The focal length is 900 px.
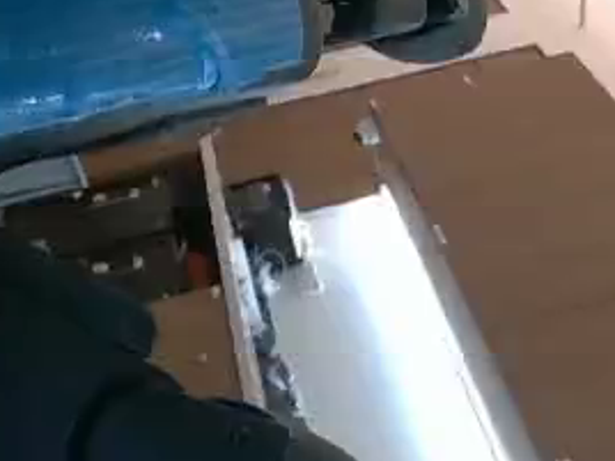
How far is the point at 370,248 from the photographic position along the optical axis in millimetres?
3223

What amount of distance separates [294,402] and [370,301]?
47.8 cm

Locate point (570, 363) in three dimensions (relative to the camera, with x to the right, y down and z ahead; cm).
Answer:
(73.9, 37.5, 249.2)

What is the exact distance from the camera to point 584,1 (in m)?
4.287

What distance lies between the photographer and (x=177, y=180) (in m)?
3.261

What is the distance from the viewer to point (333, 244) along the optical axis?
3272 millimetres

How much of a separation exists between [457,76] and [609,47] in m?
0.902

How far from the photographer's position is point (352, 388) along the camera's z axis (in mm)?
2776

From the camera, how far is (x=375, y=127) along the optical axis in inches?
140.73

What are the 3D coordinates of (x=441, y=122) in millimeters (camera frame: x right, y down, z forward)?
(514, -408, 3455)

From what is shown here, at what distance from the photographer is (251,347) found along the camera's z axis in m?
2.726

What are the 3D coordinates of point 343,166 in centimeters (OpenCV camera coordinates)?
(14.0, -24.4, 350.1)

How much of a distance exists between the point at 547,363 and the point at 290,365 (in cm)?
82.1

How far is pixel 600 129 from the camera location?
3.265m

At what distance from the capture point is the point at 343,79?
3.917 meters
